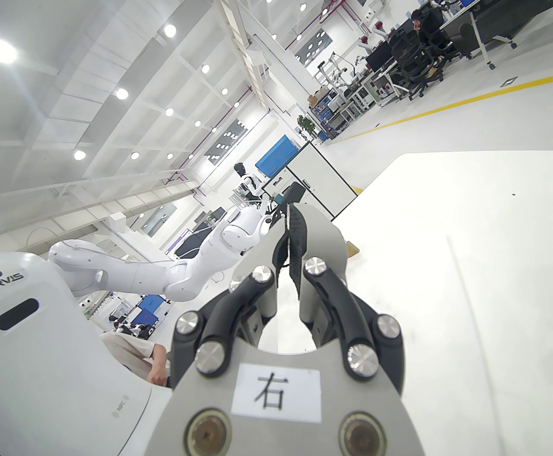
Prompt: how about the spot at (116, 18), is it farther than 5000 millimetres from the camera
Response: Nope.

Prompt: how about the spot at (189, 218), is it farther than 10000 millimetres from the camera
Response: Nope.

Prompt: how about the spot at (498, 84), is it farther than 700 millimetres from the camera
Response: Yep.

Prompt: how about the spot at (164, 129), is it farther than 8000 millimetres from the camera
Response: Nope.

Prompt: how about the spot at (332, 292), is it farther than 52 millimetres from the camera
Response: Yep.

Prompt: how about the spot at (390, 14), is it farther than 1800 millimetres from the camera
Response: Yep.

